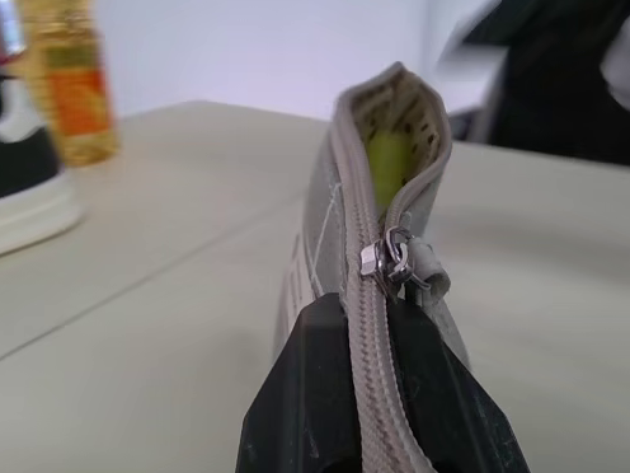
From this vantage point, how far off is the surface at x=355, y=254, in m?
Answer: I'd say 0.085 meters.
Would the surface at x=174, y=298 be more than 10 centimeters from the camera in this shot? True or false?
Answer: true
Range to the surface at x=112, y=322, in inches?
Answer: Approximately 10.7 inches.
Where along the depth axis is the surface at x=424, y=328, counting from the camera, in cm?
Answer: It's about 7.2 centimeters away.
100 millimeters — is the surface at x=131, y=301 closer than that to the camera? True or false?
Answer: false
